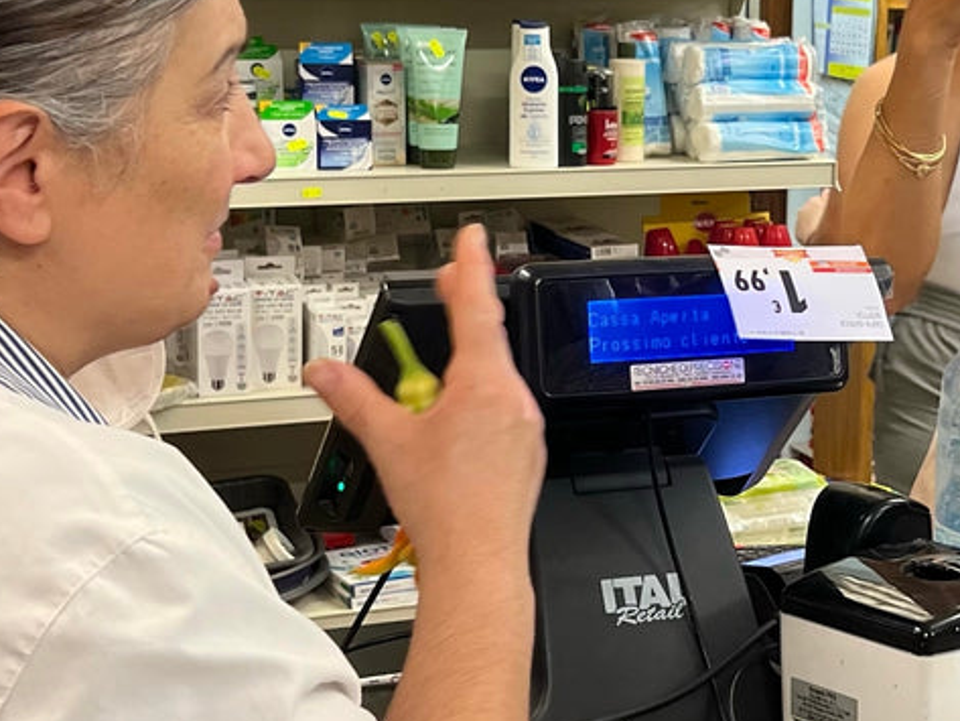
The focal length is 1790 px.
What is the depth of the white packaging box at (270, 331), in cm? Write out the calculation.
Edge pixels: (273, 256), (278, 390)
Physical size ≈ 25.6 cm
Size in pixels = √((278 − 273)² + (390 − 256)²) = 134 px
Distance = focal length × physical size / size in pixels = 1790 × 25.6 / 134 = 342.0 cm
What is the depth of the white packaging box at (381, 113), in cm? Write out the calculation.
Edge pixels: (381, 58), (386, 167)
Physical size ≈ 21.3 cm
Size in pixels = √((386 − 381)² + (167 − 58)²) = 109 px
Distance = focal length × physical size / size in pixels = 1790 × 21.3 / 109 = 349.8 cm
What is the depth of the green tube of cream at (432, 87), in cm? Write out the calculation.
Edge pixels: (432, 25), (429, 168)
Physical size ≈ 27.7 cm
Size in pixels = √((432 − 429)² + (168 − 25)²) = 143 px
Distance = focal length × physical size / size in pixels = 1790 × 27.7 / 143 = 346.7 cm
